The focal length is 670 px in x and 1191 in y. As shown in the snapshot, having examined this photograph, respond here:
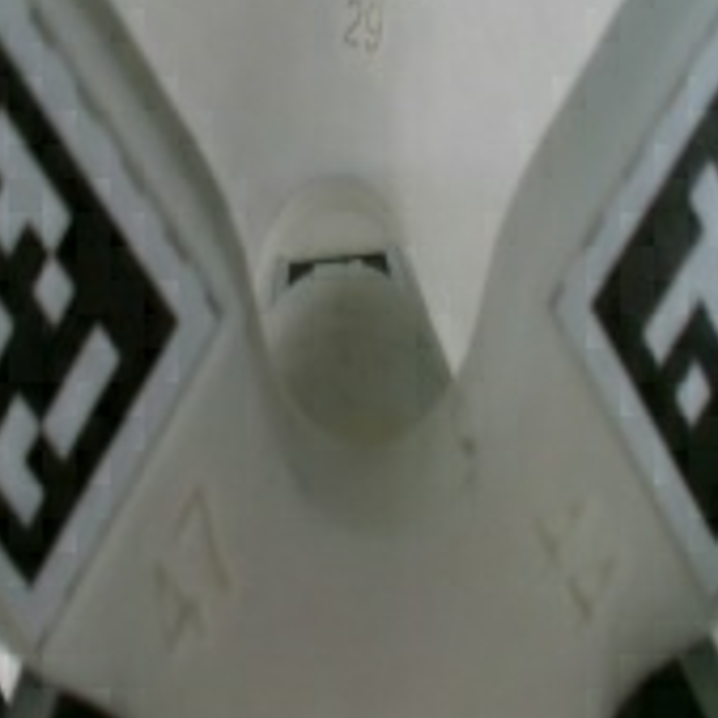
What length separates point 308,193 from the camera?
16.6cm

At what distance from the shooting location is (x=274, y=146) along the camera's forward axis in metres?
0.165

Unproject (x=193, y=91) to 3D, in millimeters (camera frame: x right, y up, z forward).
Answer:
(-41, 37, 162)

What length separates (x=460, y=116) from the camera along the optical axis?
166 millimetres

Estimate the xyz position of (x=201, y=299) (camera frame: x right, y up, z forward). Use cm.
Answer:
(-1.3, 0.3, 5.3)

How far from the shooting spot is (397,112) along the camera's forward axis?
165mm

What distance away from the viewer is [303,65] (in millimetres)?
162

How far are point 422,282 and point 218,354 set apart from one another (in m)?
0.123

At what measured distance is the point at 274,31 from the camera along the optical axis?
0.525 feet

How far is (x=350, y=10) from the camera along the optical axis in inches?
6.30

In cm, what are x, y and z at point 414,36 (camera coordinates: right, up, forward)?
(1.3, 4.4, 16.2)

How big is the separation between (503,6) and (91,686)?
0.135 m

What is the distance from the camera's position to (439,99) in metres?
0.165

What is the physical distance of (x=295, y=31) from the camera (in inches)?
6.31
